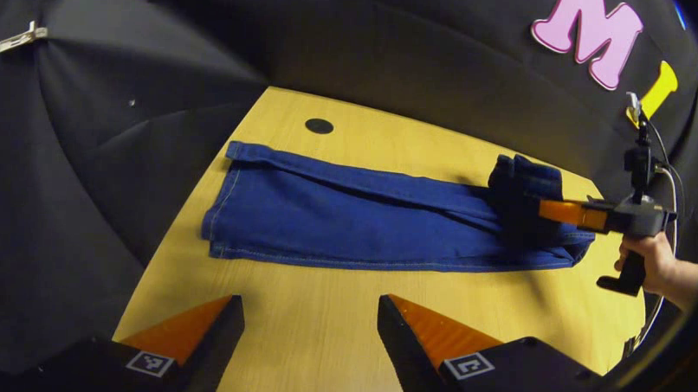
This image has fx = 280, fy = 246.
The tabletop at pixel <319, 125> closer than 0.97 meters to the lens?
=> yep
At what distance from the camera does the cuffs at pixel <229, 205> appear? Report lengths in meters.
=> The estimated depth of the cuffs at pixel <229, 205> from the camera is 0.315 meters.
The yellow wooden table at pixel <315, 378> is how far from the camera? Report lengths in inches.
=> Measured from the camera, the yellow wooden table at pixel <315, 378> is 8.1 inches away.
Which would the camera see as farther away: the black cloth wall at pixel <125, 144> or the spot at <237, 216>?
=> Of the pair the black cloth wall at pixel <125, 144> and the spot at <237, 216>, the one farther out is the black cloth wall at pixel <125, 144>.
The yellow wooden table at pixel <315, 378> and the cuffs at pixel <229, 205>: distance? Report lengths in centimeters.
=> The estimated distance from the cuffs at pixel <229, 205> to the yellow wooden table at pixel <315, 378> is 24.3 centimeters.
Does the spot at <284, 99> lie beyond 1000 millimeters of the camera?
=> nope
